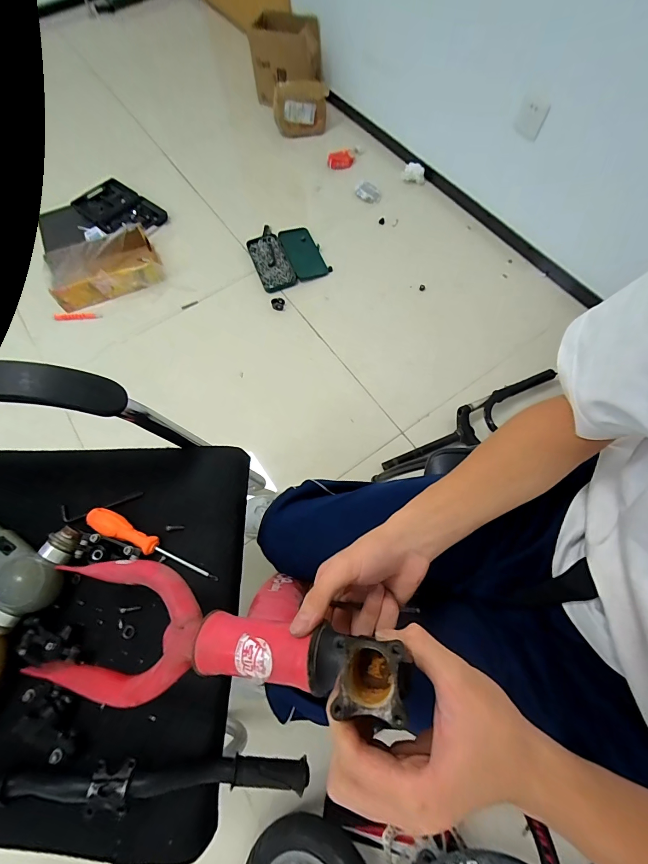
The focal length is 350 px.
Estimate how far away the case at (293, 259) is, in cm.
127.9
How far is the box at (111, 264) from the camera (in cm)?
121.2
